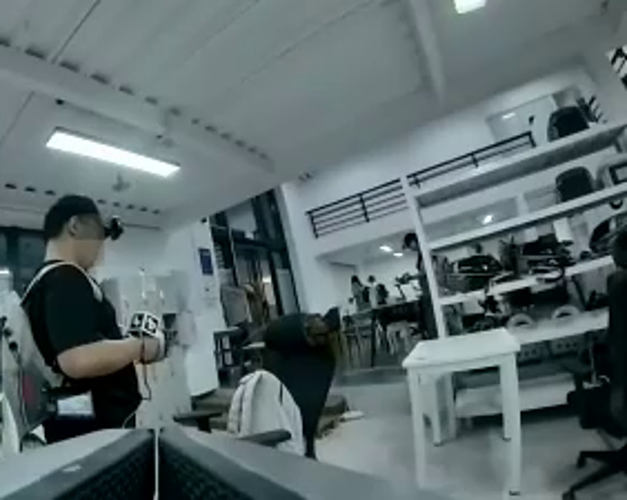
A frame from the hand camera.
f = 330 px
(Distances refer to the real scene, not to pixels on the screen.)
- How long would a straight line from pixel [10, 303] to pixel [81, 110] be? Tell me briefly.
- Looks like 1.98 m.
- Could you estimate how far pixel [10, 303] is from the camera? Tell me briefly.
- Approximately 0.69 m.
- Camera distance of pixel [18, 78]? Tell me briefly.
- It's roughly 1.29 m from the lens.
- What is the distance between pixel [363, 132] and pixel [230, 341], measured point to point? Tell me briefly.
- 3.27 m
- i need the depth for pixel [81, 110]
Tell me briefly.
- Pixel [81, 110] sits about 2.00 m away.
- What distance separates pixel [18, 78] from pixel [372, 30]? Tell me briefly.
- Close to 2.37 m.
